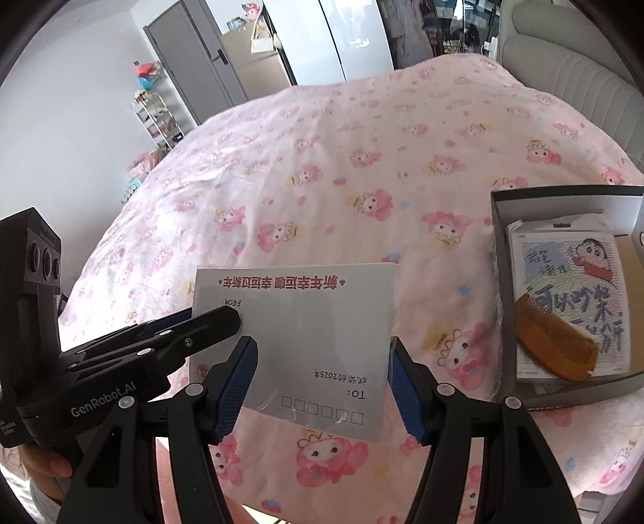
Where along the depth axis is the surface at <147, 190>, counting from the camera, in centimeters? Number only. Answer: 90.5
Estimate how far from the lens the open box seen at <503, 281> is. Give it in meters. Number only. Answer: 0.217
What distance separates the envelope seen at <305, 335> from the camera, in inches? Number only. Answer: 4.9
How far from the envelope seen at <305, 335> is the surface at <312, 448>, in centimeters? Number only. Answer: 19.9
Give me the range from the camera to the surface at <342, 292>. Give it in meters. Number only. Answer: 0.121
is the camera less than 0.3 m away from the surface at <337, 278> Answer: Yes.
